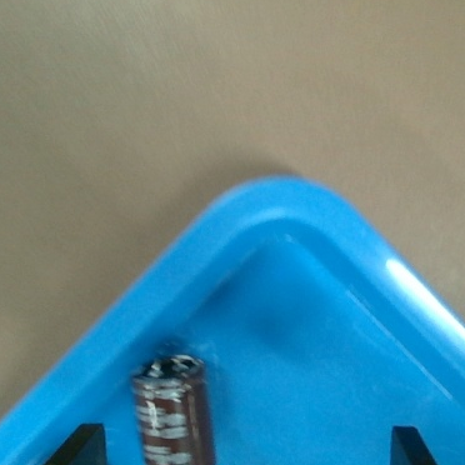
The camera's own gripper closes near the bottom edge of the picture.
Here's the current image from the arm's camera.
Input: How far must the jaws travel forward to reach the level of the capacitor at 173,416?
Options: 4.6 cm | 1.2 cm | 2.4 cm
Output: 1.2 cm
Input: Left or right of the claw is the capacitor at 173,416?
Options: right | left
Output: left
